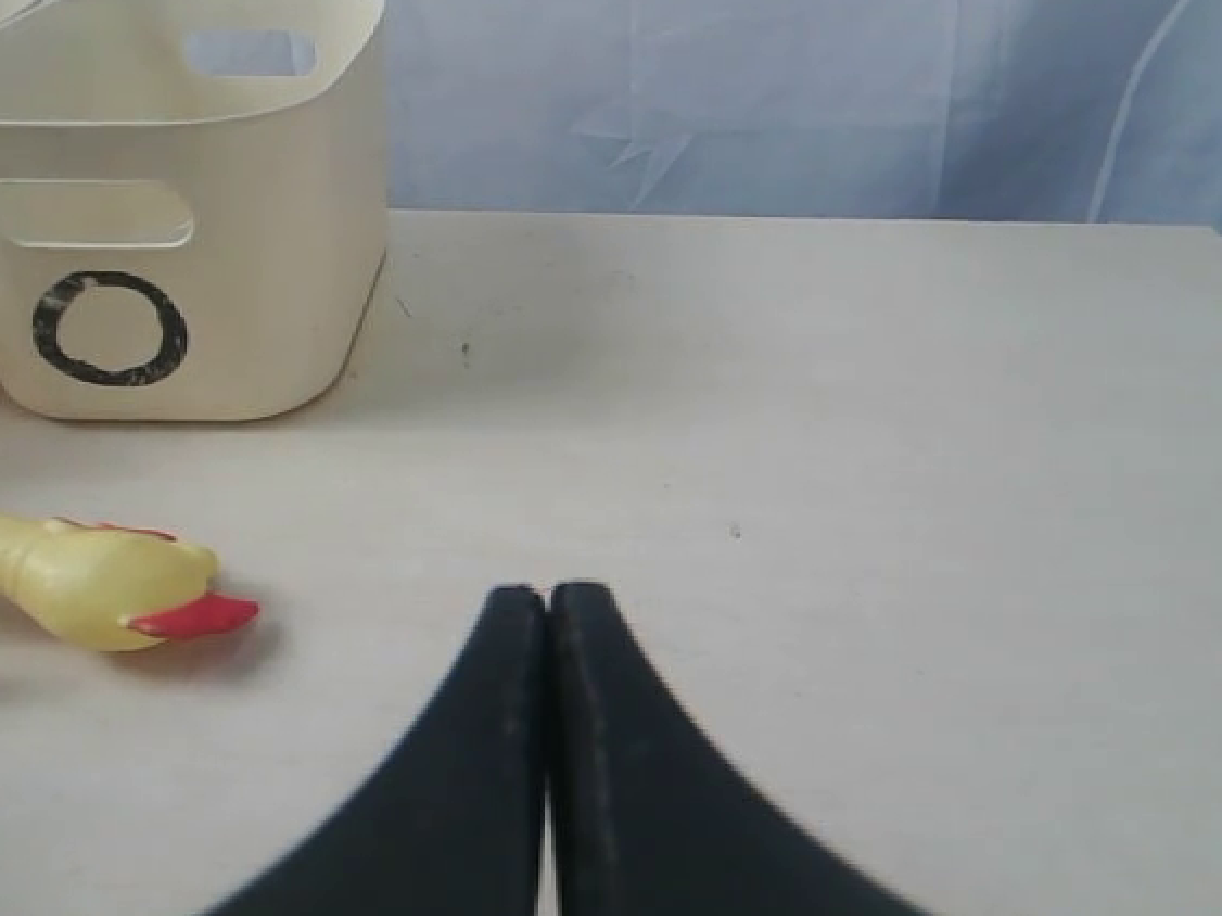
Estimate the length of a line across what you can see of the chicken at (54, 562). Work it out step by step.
True size ≈ 3.8 cm
Opposite edges: (43, 628), (62, 519)
Size in pixels = √((62 - 43)² + (628 - 519)²) = 111 px
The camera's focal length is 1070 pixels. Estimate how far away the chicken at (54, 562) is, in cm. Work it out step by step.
Depth = focal length × true size / size in pixels = 1070 × 3.8 / 111 = 36.6 cm
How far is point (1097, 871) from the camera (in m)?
0.30
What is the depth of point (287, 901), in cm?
6.3
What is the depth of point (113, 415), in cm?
48.7
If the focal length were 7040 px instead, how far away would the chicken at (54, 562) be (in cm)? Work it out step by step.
Depth = focal length × true size / size in pixels = 7040 × 3.8 / 111 = 241.0 cm
